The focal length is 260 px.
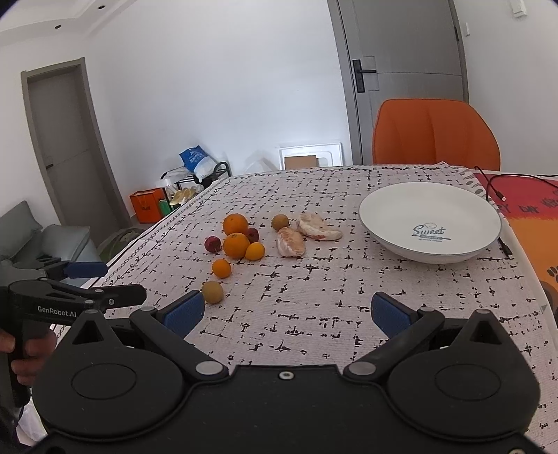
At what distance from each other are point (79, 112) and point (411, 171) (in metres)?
2.99

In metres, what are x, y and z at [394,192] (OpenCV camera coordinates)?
(0.174, -0.062, 0.392)

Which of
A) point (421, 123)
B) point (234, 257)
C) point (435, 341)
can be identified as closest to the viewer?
point (435, 341)

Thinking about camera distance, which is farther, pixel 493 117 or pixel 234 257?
pixel 493 117

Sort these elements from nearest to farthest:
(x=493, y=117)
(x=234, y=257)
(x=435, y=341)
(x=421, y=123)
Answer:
(x=435, y=341), (x=234, y=257), (x=421, y=123), (x=493, y=117)

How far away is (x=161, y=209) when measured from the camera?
7.691 feet

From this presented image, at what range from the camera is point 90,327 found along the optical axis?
0.07 metres

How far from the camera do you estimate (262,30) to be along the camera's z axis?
4.783 ft

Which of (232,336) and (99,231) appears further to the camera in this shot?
(99,231)

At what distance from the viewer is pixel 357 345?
0.21 m

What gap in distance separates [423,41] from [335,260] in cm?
176.5

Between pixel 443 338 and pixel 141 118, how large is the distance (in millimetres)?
2730

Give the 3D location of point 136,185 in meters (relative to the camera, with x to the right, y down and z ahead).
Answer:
(-1.677, -0.503, 2.528)

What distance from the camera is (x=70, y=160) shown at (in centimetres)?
184.0

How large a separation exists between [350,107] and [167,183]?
1622mm

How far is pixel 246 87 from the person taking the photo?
5.688 ft

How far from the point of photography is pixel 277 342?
0.23 meters

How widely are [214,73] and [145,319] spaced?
2.13 meters

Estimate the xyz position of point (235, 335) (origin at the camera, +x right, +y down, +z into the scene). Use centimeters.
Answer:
(-5.2, 10.5, 24.5)

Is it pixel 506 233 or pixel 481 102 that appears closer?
pixel 506 233

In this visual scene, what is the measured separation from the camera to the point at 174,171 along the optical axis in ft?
6.75

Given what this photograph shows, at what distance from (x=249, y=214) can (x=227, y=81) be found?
1.73m

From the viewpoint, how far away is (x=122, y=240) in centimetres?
232.3
